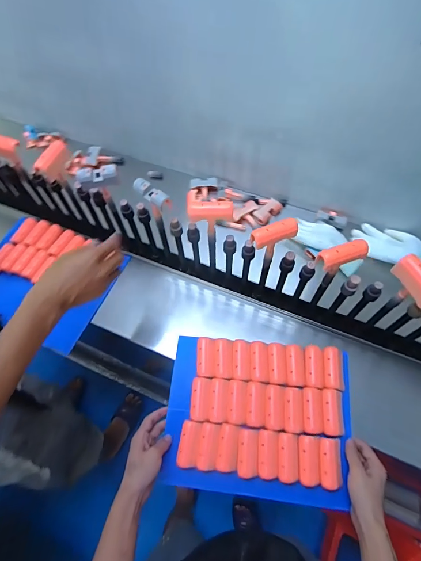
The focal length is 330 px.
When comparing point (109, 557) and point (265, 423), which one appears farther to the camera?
point (265, 423)

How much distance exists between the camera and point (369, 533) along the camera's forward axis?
0.487 m

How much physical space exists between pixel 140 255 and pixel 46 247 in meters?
0.242

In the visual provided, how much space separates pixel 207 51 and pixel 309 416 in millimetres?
814

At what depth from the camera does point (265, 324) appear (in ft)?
2.767

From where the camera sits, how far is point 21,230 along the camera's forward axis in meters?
0.850

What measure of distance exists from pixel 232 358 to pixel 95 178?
0.435m

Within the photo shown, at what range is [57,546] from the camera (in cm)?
99.6

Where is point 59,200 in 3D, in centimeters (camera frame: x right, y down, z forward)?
(-37.3, -19.7, 80.3)

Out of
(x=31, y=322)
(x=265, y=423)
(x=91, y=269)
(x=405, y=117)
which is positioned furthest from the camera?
(x=405, y=117)

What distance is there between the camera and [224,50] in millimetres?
743

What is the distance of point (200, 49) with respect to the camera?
75.9 centimetres

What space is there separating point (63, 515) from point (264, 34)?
1.443 m

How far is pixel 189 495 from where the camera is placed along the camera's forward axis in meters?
1.239

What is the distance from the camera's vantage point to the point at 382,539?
1.565 feet

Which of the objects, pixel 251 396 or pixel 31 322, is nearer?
pixel 31 322

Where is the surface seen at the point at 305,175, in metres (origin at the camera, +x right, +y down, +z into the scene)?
(0.248, -0.273, 0.850)

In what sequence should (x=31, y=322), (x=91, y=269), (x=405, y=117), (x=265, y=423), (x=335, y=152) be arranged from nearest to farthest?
(x=31, y=322)
(x=91, y=269)
(x=265, y=423)
(x=405, y=117)
(x=335, y=152)

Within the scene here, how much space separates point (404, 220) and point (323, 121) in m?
0.310

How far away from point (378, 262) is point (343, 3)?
0.521 m

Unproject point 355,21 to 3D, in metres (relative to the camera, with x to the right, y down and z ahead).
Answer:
(0.278, -0.497, 0.626)

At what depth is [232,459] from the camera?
574 mm

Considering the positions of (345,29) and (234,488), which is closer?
(234,488)
